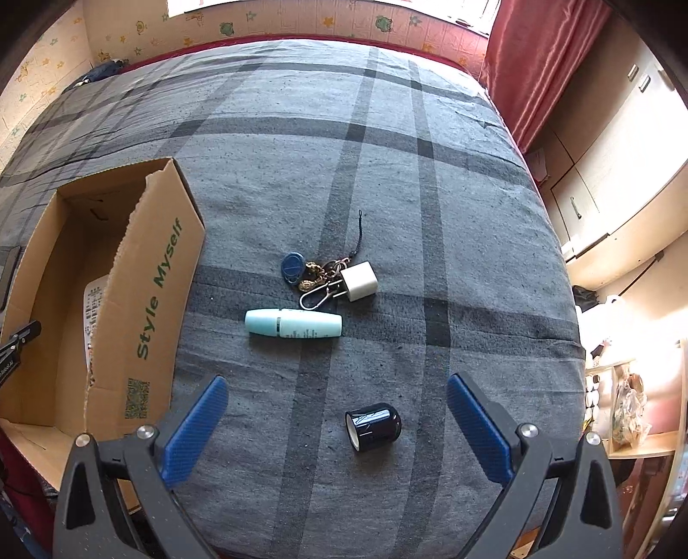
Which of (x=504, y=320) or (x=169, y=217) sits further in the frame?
(x=504, y=320)

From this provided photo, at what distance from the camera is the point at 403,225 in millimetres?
303

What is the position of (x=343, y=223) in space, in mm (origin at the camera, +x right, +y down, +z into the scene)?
(5, -86, 297)

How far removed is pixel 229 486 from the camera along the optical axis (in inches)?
7.13

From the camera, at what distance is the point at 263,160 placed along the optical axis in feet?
1.082

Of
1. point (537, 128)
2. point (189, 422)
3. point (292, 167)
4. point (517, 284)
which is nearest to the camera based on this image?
point (189, 422)

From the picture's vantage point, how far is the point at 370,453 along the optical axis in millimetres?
208

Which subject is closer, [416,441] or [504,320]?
[416,441]

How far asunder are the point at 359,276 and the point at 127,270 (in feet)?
0.660

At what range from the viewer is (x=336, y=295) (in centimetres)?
25.6

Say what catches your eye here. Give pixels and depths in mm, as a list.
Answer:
- small white charger cube (360, 282): 249 mm
- pale blue tube (293, 324): 229 mm

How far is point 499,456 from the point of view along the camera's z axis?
6.2cm

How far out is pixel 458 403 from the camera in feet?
0.322

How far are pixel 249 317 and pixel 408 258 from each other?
17.8cm

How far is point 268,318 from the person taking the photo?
8.99 inches

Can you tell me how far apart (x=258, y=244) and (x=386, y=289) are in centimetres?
14.6

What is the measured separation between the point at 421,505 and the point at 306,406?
15.3 centimetres

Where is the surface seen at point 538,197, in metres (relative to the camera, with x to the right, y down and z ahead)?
(0.369, -0.187, 0.362)
